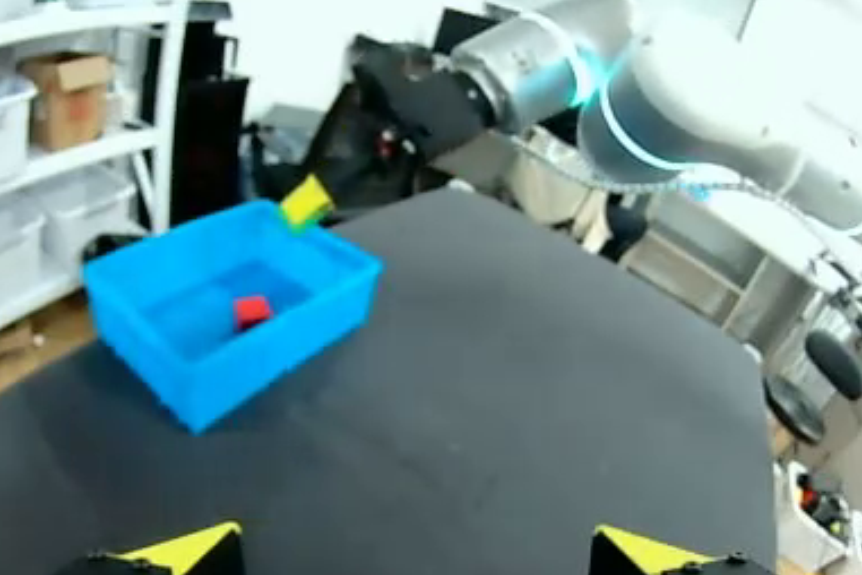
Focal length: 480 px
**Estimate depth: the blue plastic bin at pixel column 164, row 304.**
About 16.4 in.

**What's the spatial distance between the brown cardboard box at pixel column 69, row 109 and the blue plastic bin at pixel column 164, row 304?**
About 41.2 in.

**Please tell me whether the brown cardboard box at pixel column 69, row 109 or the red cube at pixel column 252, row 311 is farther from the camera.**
The brown cardboard box.

